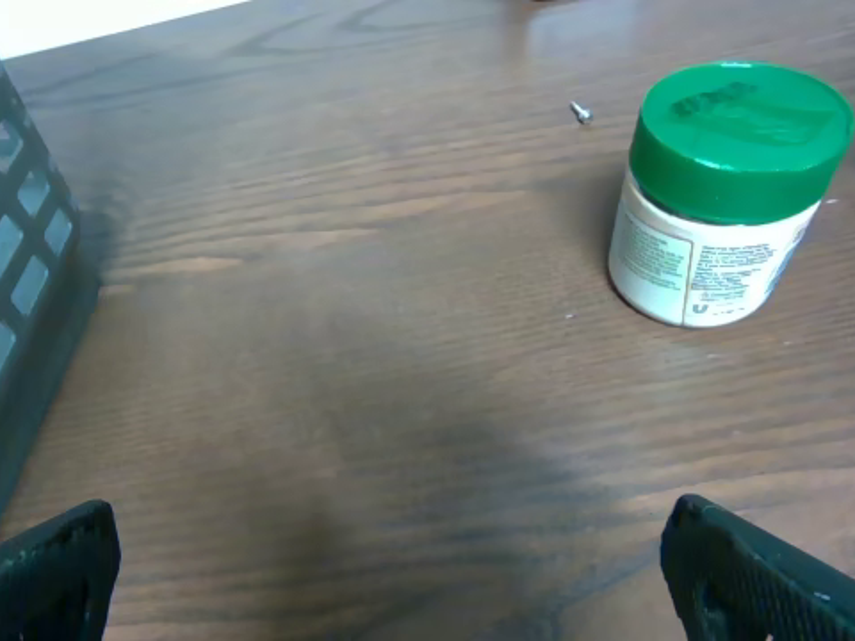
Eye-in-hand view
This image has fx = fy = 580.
[INFO] true width of the container at (x=745, y=125): 3 in.
[INFO] the container at (x=745, y=125) depth value: 8 in.
